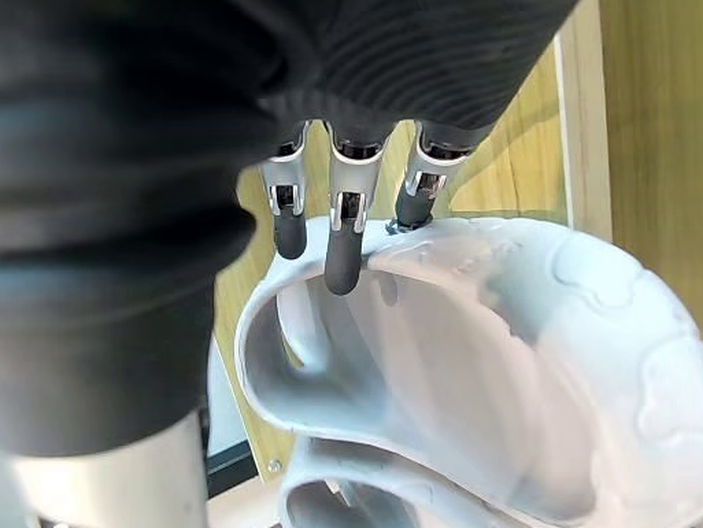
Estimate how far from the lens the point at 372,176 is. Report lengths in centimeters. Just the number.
13.2
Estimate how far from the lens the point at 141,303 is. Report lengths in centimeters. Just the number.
4.7
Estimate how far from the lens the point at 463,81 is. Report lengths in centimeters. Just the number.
7.4
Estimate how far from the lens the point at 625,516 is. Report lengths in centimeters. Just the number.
12.3
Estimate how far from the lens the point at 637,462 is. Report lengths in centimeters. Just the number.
12.2
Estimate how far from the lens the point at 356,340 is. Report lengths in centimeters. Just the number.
19.7
